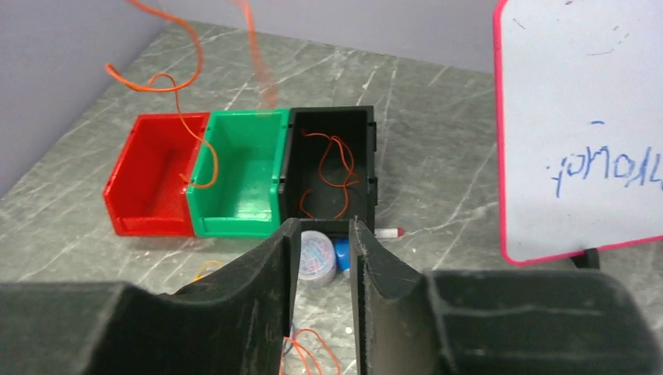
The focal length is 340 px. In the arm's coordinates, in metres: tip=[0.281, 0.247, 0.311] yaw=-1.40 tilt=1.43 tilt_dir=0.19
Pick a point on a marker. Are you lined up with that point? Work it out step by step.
Marker: pixel (390, 233)
Going straight down, the gripper lands at: (361, 334)
Gap right in the image ≈ 0.043 m
Gap up in the image ≈ 0.124 m
Image right, in the arm's axes = (cos(yaw), sin(yaw)) = (cos(-1.40), sin(-1.40)) = (0.170, -0.985)
Image up, in the arm's axes = (-sin(yaw), cos(yaw)) = (0.985, 0.170)
Move = gap right × image right + gap up × image up = 0.043 × (0.170, -0.985) + 0.124 × (0.985, 0.170) = (0.129, -0.021) m
Target = tip + move = (0.281, 0.247) + (0.129, -0.021) = (0.410, 0.226) m
Distance to move = √(0.129² + (-0.021)²) = 0.131 m
Lined up (within 0.02 m)? 0.131 ≥ 0.02, so no
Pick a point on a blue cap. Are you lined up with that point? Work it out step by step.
Blue cap: pixel (339, 249)
Going straight down, the gripper lands at: (361, 334)
Gap right in the image ≈ -0.024 m
Gap up in the image ≈ 0.098 m
Image right, in the arm's axes = (cos(yaw), sin(yaw)) = (cos(-1.40), sin(-1.40)) = (0.170, -0.985)
Image up, in the arm's axes = (-sin(yaw), cos(yaw)) = (0.985, 0.170)
Move = gap right × image right + gap up × image up = -0.024 × (0.170, -0.985) + 0.098 × (0.985, 0.170) = (0.092, 0.040) m
Target = tip + move = (0.281, 0.247) + (0.092, 0.040) = (0.373, 0.287) m
Distance to move = √(0.092² + 0.040²) = 0.100 m
Lined up (within 0.02 m)? 0.100 ≥ 0.02, so no
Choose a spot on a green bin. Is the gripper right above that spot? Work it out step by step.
Green bin: pixel (233, 207)
Going straight down, the gripper lands at: (361, 334)
Gap right in the image ≈ -0.187 m
Gap up in the image ≈ 0.177 m
Image right, in the arm's axes = (cos(yaw), sin(yaw)) = (cos(-1.40), sin(-1.40)) = (0.170, -0.985)
Image up, in the arm's axes = (-sin(yaw), cos(yaw)) = (0.985, 0.170)
Move = gap right × image right + gap up × image up = -0.187 × (0.170, -0.985) + 0.177 × (0.985, 0.170) = (0.143, 0.214) m
Target = tip + move = (0.281, 0.247) + (0.143, 0.214) = (0.424, 0.461) m
Distance to move = √(0.143² + 0.214²) = 0.257 m
Lined up (within 0.02 m)? 0.257 ≥ 0.02, so no
